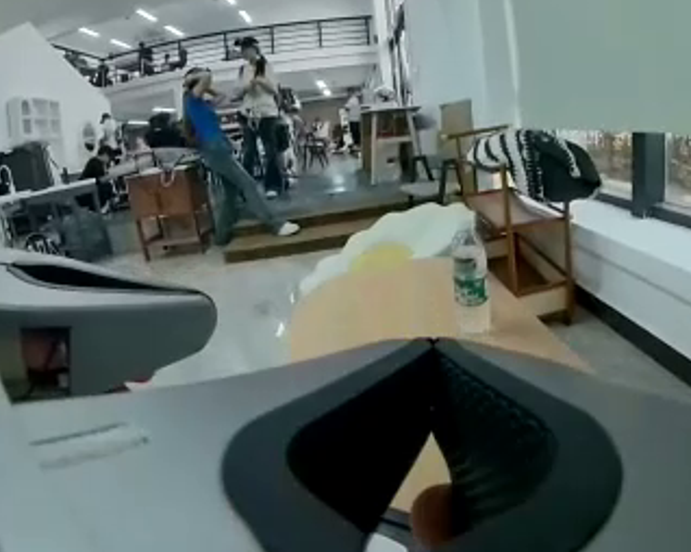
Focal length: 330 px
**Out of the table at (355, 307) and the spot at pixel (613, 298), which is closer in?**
table at (355, 307)

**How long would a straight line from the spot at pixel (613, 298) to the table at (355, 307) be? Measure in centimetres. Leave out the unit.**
96.4

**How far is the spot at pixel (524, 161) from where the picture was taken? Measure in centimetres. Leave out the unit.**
88.6

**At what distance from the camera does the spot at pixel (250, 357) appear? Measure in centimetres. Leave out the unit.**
150.4

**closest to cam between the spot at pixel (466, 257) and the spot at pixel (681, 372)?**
spot at pixel (466, 257)

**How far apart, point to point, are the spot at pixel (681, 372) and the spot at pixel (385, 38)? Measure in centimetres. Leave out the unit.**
447.8

